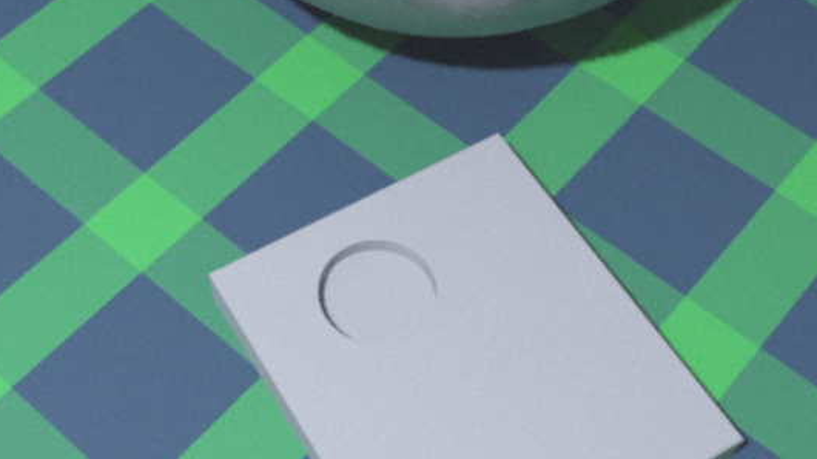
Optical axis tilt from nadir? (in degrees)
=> 32 degrees
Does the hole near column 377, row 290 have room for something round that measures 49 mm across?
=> no
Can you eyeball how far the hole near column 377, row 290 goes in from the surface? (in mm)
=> 5 mm
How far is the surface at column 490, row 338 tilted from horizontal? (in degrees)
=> 0 degrees
